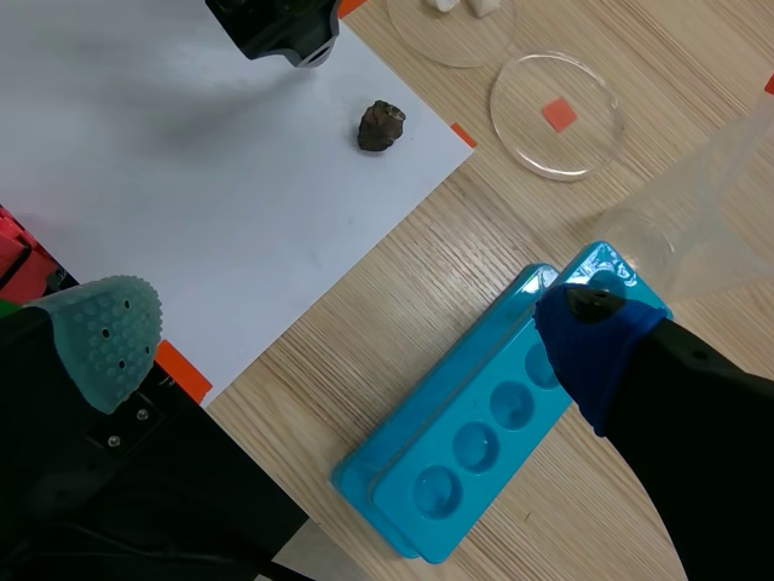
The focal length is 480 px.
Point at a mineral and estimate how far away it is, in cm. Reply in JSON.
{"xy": [381, 125], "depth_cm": 26.4}
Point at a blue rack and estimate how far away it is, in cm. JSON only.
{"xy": [484, 437], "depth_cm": 21.2}
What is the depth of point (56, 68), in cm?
25.9
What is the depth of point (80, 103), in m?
0.26
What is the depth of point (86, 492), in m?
0.22
